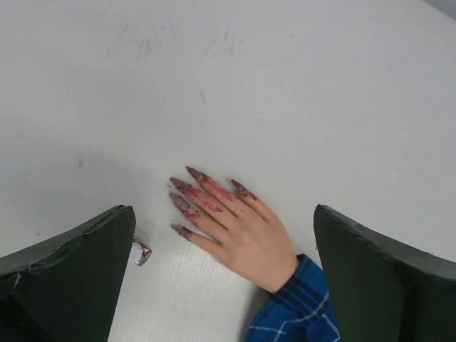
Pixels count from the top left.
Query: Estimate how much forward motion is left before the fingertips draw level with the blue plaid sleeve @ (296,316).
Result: 0.7in
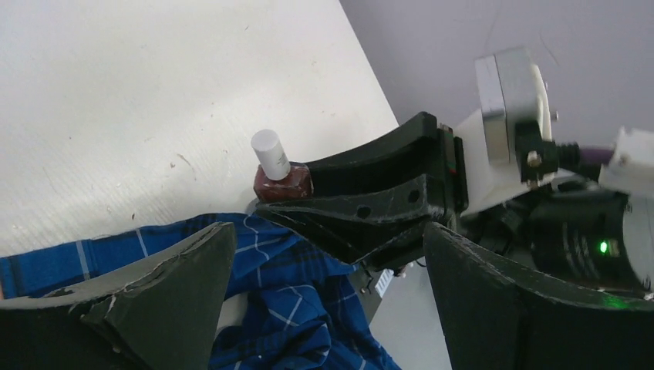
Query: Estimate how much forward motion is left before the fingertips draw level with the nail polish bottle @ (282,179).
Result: 2.2in
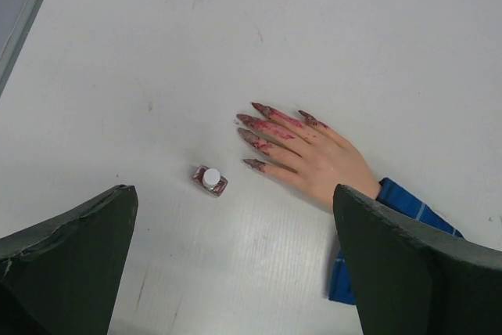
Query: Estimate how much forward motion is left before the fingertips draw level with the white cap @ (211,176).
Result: 4.5in
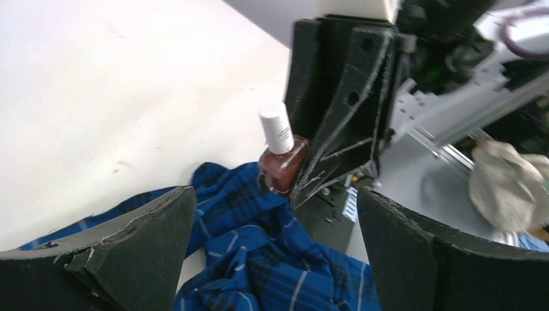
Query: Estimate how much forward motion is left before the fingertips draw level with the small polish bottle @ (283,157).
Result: 1.3in
